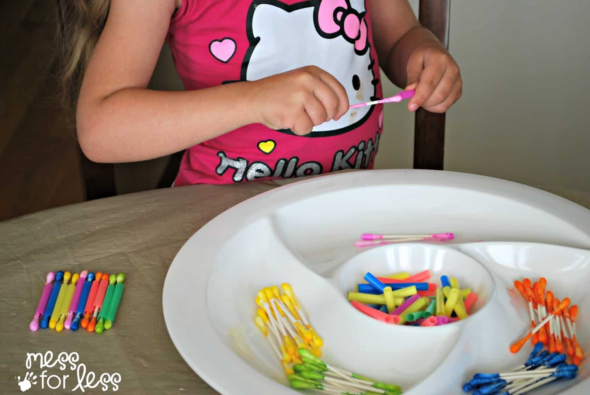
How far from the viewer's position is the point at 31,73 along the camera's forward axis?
2715 millimetres

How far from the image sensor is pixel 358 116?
100cm

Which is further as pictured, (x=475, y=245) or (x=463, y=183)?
(x=463, y=183)

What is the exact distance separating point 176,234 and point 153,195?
11cm

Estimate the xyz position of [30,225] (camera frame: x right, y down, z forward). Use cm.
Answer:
(-32, 3, 72)

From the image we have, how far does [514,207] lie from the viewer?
0.71 meters

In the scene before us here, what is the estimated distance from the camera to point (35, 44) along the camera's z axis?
9.70 ft

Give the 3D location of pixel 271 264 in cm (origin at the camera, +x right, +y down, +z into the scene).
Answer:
(-2, 7, 63)

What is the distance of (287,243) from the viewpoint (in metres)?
0.66

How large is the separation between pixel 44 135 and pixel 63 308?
73.9 inches

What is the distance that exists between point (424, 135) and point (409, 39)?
18cm

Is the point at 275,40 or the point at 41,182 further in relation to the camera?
the point at 41,182

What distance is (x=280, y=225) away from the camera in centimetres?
70

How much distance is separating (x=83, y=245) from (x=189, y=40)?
0.38 m

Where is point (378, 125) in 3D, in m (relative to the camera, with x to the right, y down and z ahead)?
(0.15, -0.13, 1.07)

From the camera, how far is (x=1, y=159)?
2.15 meters

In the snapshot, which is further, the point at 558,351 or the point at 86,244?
the point at 86,244

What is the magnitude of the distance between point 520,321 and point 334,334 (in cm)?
17

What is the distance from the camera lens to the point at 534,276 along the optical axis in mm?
619

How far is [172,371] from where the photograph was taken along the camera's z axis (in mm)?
505

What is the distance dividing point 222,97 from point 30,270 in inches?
11.9

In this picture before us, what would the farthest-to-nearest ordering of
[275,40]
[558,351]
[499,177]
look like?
[499,177], [275,40], [558,351]

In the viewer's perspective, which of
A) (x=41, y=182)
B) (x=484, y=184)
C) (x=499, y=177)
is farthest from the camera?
(x=41, y=182)
